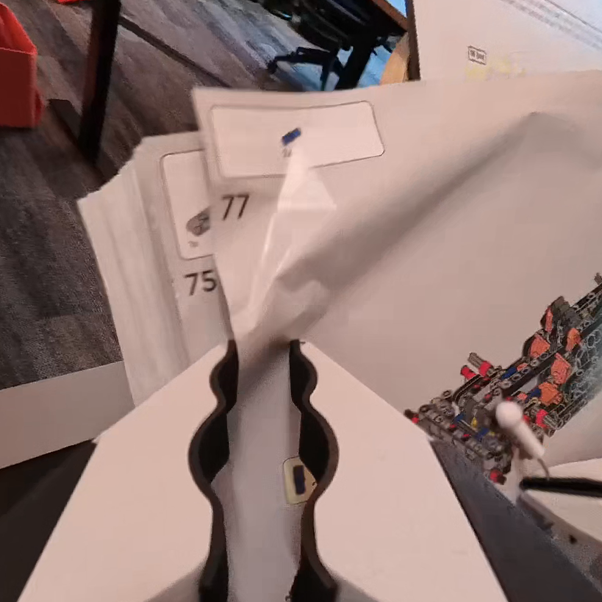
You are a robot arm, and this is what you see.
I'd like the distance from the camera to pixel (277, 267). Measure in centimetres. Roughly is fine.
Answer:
14 centimetres
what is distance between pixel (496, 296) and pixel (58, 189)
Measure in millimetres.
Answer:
1820 millimetres
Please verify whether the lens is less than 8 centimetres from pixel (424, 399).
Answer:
no
